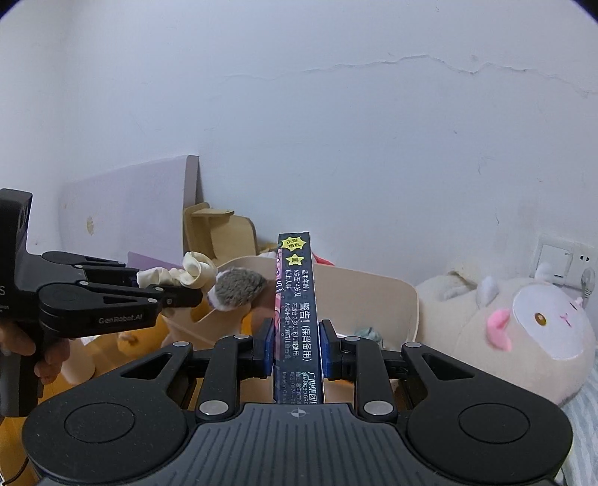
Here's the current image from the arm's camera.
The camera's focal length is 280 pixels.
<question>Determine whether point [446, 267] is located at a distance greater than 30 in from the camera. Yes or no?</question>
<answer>No</answer>
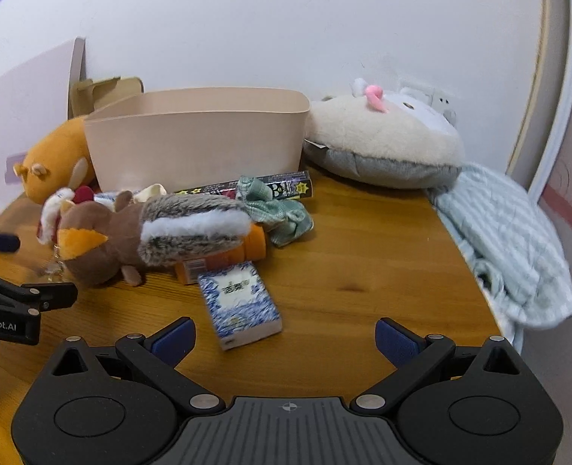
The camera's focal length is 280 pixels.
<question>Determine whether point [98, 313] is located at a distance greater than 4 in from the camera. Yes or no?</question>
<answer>Yes</answer>
